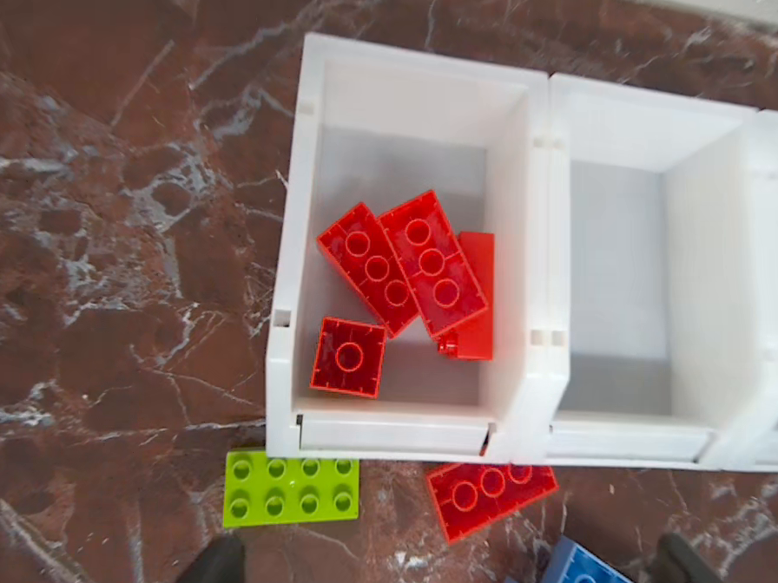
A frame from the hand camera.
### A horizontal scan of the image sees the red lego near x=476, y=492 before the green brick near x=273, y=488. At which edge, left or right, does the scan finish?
Left

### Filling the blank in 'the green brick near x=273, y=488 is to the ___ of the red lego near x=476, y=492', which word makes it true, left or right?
Left

